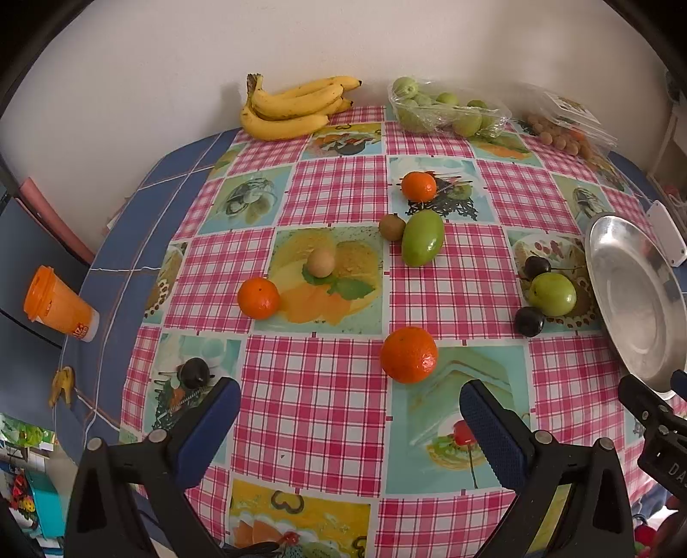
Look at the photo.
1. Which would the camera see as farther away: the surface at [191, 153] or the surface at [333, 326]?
surface at [191, 153]
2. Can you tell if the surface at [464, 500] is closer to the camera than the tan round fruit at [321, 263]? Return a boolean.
True
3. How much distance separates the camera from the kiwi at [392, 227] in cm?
23.1
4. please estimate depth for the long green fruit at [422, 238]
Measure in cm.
20.8
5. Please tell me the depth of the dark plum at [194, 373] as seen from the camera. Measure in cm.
19.6
